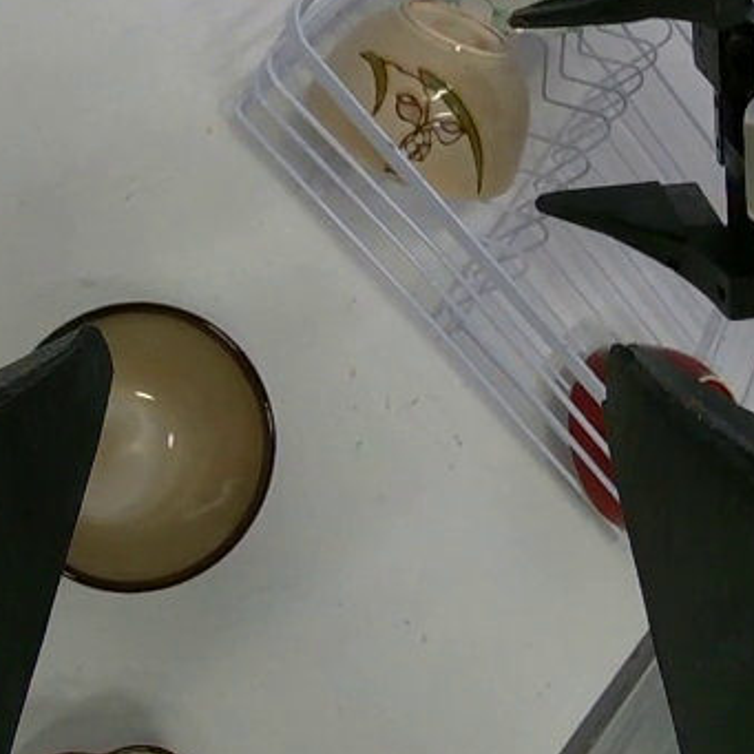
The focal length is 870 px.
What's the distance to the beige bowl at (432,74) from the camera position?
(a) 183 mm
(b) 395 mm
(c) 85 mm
b
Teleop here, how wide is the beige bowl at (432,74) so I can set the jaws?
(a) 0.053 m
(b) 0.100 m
b
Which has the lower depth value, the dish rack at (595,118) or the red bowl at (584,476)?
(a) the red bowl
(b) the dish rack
a
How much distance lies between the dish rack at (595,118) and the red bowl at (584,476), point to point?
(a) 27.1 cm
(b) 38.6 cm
a
